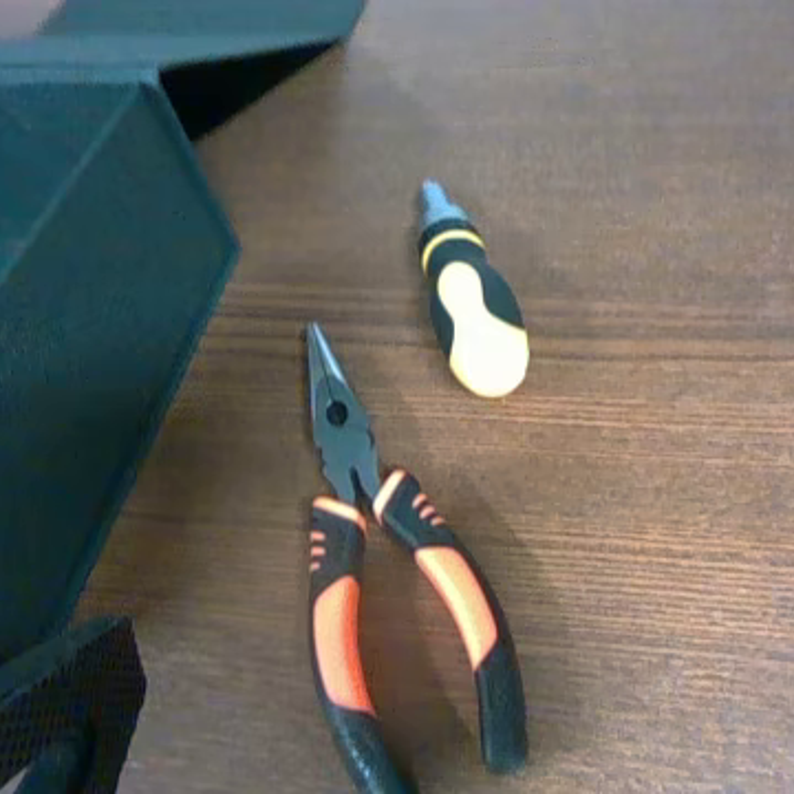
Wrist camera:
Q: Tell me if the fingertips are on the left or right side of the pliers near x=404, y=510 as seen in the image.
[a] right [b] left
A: a
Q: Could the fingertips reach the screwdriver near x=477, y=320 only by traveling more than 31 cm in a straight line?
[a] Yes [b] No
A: b
